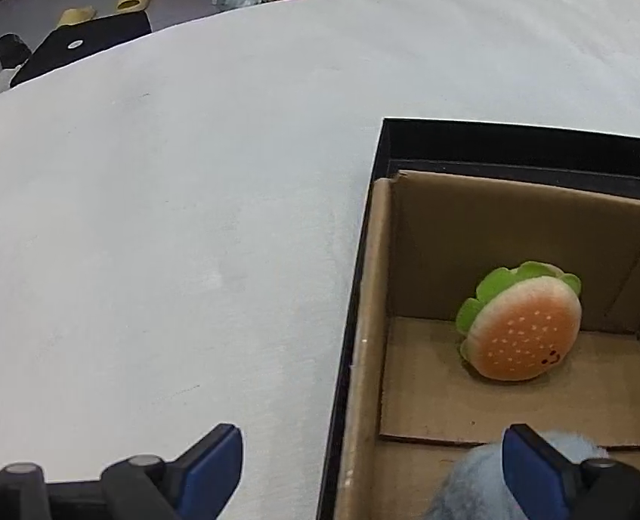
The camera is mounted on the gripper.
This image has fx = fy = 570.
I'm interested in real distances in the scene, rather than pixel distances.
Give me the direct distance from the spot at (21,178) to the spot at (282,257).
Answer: approx. 27.7 centimetres
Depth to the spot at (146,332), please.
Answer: approx. 32.7 centimetres
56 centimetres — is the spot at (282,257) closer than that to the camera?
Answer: yes
